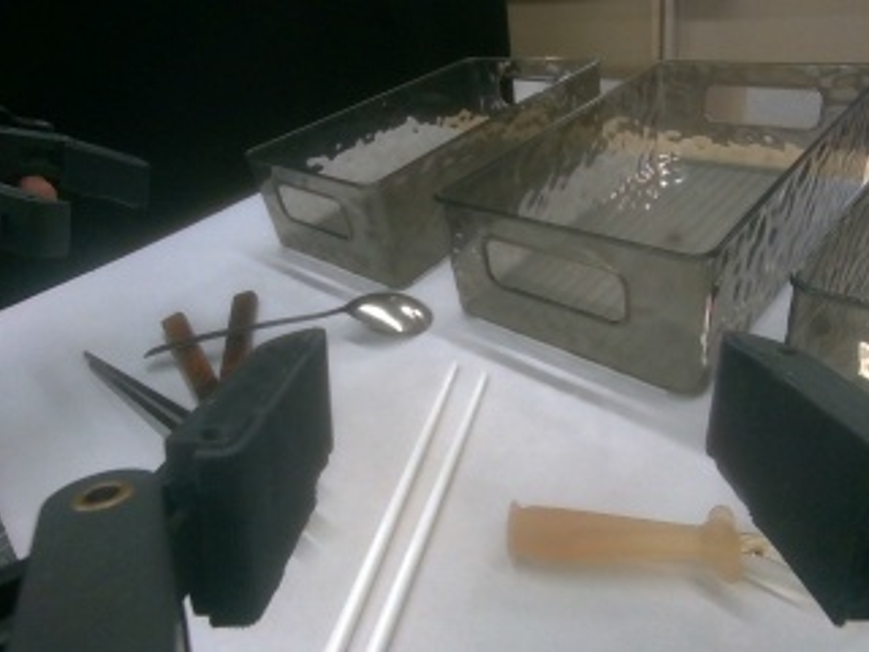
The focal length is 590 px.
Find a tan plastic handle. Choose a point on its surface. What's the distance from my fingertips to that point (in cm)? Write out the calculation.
Where the fingertips would meet: at (513, 361), depth: about 11.2 cm
Tan plastic handle: at (558, 536), depth: about 21.1 cm
Forward = object depth - fingertip depth = 21.1 - 11.2 = 9.9 cm
Right of the fingertips: about 2.4 cm
Down from the fingertips: about 6.9 cm
Straight-line distance = sqrt(forward^2 + right^2 + down^2) = sqrt(9.9^2 + 2.4^2 + 6.9^2) = 12.3 cm
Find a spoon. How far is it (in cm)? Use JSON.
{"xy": [392, 313], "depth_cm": 36.3}
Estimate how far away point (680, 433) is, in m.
0.257
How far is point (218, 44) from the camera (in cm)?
103.5
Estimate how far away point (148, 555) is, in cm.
5.6
